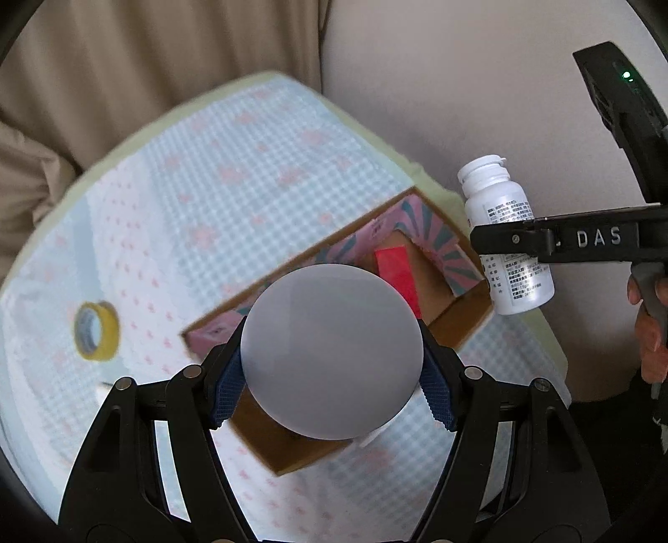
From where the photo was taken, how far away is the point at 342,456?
0.268 metres

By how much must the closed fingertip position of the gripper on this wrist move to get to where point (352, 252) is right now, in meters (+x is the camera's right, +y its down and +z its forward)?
(0.024, -0.044, 0.187)

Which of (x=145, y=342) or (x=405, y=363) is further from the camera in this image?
(x=145, y=342)

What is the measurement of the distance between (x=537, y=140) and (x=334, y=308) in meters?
0.512

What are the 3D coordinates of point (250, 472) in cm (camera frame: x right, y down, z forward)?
(-11.3, 29.1, 24.6)

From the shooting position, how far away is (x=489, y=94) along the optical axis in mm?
363

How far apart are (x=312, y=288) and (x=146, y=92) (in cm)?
71.4

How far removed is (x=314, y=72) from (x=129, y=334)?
2.840ft

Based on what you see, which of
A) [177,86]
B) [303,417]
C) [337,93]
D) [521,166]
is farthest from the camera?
[337,93]

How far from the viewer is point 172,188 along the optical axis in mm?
406

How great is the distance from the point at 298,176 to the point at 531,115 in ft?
1.518

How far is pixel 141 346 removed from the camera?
0.994ft

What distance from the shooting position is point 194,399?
63mm

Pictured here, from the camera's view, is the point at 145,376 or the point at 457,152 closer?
the point at 145,376

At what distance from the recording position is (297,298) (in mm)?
97

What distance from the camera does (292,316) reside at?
0.095 meters

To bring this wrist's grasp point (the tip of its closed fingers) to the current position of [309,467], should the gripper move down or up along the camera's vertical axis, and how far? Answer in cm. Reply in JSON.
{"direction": "down", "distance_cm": 24.3}

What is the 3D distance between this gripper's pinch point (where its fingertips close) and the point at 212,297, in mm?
277

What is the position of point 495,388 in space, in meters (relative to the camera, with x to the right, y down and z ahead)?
(0.054, 0.042, 0.064)

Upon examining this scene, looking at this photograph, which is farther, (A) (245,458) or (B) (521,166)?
(B) (521,166)

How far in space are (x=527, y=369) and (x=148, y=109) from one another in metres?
1.007

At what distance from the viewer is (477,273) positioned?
0.270 m

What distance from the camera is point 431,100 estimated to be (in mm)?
486

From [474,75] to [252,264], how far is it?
1.842 feet

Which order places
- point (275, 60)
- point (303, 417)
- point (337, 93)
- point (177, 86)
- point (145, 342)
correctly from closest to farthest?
point (303, 417)
point (145, 342)
point (177, 86)
point (275, 60)
point (337, 93)

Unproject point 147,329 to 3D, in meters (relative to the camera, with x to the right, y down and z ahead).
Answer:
(-0.291, 0.110, 0.314)

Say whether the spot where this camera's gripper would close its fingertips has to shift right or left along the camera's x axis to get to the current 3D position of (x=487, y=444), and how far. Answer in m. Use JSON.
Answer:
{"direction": "right", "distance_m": 0.040}
